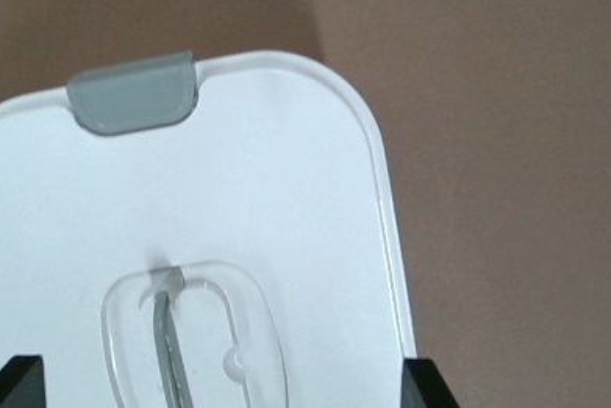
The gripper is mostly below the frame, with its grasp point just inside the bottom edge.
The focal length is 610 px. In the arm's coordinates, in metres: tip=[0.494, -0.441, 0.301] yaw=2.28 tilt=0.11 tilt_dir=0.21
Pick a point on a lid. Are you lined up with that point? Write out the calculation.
Lid: at (174, 224)
Where the gripper would land: (256, 228)
Error right in the image ≈ -0.043 m
Error up in the image ≈ 0.002 m
Image right, in the arm's axes = (cos(yaw), sin(yaw)) = (cos(2.28), sin(2.28)) = (-0.651, 0.759)
Image up, in the arm's axes = (-sin(yaw), cos(yaw)) = (-0.759, -0.651)
Move = error right · image right + error up · image up = -0.043 · (-0.651, 0.759) + 0.002 · (-0.759, -0.651) = (0.026, -0.034) m
Target = tip + move = (0.494, -0.441) + (0.026, -0.034) = (0.520, -0.475) m
Length of the move = √(0.026² + (-0.034)²) = 0.043 m
Lined up (within 0.02 m)? 0.043 ≥ 0.02, so no
